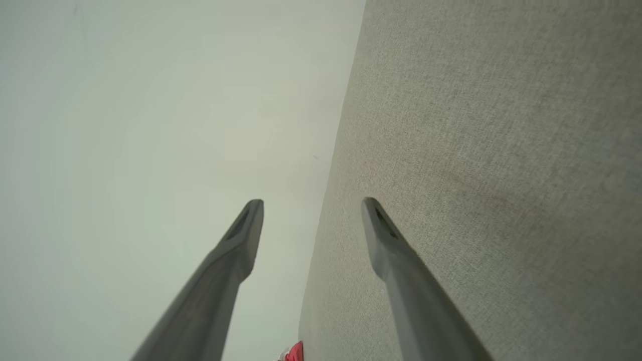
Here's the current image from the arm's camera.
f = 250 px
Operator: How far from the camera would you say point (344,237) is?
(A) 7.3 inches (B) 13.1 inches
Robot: B
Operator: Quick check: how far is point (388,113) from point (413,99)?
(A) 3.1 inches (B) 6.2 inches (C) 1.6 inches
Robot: C
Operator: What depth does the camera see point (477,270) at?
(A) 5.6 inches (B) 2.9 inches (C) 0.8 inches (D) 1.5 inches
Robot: A
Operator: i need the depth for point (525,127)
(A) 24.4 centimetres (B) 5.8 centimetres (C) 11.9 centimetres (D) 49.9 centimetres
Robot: C
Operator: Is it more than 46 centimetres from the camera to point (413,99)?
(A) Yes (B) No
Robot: B
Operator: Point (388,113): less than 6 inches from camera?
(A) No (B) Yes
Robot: A
